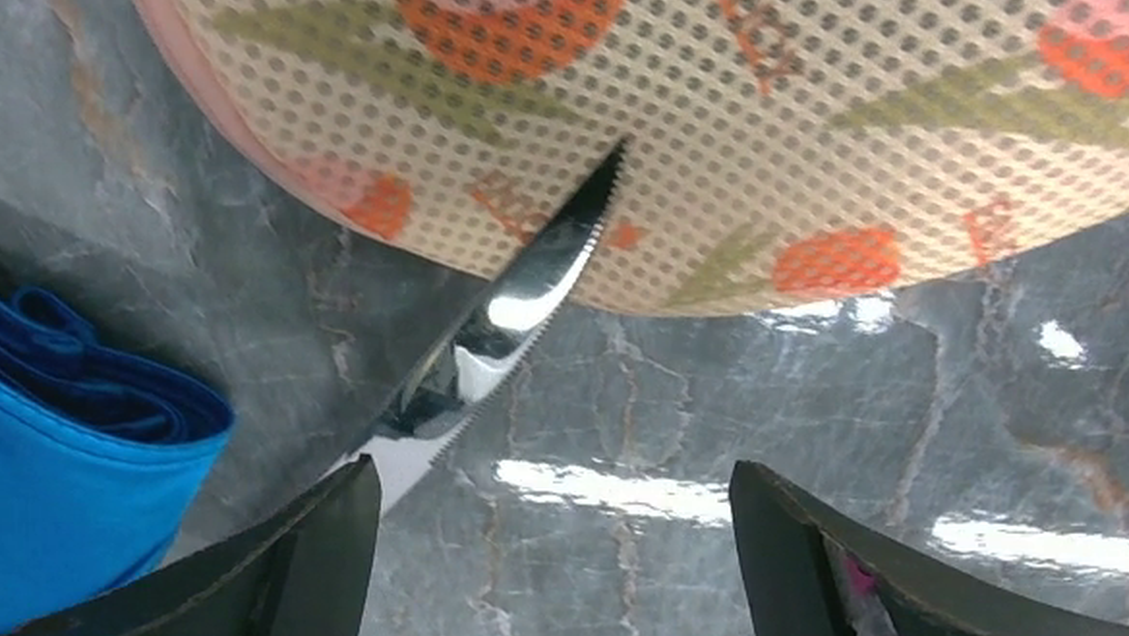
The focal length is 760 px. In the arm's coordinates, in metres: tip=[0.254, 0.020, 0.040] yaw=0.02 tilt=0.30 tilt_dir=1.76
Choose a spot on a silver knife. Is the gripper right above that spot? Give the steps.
Silver knife: pixel (472, 360)
Spot straight below the gripper: (562, 389)
Offset right in the picture: about -0.016 m
Offset up in the picture: about 0.023 m
Picture right, in the arm's axes = (cos(yaw), sin(yaw)) = (cos(0.02), sin(0.02)) = (1.000, 0.020)
Picture up, in the arm's axes = (-sin(yaw), cos(yaw)) = (-0.020, 1.000)
Move = offset right * picture right + offset up * picture up = -0.016 * (1.000, 0.020) + 0.023 * (-0.020, 1.000) = (-0.016, 0.023) m
Target = tip + move = (0.254, 0.020) + (-0.016, 0.023) = (0.238, 0.043) m
Distance to move = sqrt((-0.016)^2 + 0.023^2) = 0.028 m
Lined up (within 0.02 m)? 0.028 >= 0.02, so no
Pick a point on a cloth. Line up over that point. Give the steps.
Cloth: pixel (86, 443)
Spot straight below the gripper: (562, 389)
Offset right in the picture: about -0.094 m
Offset up in the picture: about 0.006 m, ignoring height (the point only appears below the landing spot because of the viewpoint)
Picture right, in the arm's axes = (cos(yaw), sin(yaw)) = (cos(0.02), sin(0.02)) = (1.000, 0.020)
Picture up, in the arm's axes = (-sin(yaw), cos(yaw)) = (-0.020, 1.000)
Move = offset right * picture right + offset up * picture up = -0.094 * (1.000, 0.020) + 0.006 * (-0.020, 1.000) = (-0.094, 0.004) m
Target = tip + move = (0.254, 0.020) + (-0.094, 0.004) = (0.160, 0.024) m
Distance to move = sqrt((-0.094)^2 + 0.004^2) = 0.094 m
Already lined up (within 0.02 m)? 0.094 >= 0.02, so no
